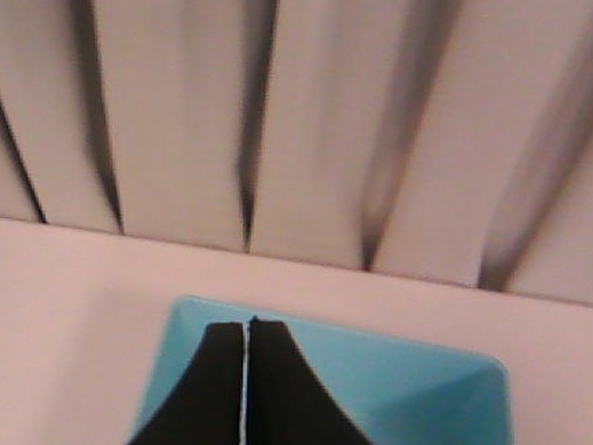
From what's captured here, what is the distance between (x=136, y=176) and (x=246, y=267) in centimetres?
14.3

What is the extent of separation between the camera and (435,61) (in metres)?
0.481

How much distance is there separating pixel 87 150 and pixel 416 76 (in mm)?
278

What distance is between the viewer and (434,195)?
56.0 centimetres

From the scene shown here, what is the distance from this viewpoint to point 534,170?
54.5cm

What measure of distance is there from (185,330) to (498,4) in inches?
12.09

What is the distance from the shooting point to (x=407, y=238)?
0.613m

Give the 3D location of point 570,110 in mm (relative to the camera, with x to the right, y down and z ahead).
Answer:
(192, -79, 495)

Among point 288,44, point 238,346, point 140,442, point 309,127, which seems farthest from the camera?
point 309,127

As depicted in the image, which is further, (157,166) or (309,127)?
(157,166)

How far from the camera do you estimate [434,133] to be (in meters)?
0.507

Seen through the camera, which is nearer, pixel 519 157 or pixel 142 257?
pixel 519 157

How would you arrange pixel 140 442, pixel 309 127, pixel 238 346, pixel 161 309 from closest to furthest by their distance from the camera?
pixel 140 442
pixel 238 346
pixel 309 127
pixel 161 309

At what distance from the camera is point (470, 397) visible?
515 millimetres

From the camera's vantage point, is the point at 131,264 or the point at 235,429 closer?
the point at 235,429

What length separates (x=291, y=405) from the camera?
0.280 feet

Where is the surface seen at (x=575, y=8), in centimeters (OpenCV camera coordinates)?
(16.3, -12.6, 41.2)

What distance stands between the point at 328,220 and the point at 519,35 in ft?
0.776

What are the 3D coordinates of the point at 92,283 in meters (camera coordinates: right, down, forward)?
(-0.190, 0.057, 0.620)

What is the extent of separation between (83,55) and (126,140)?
0.076 metres

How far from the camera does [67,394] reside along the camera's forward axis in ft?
1.796

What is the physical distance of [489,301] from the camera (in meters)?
0.649

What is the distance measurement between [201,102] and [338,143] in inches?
4.39
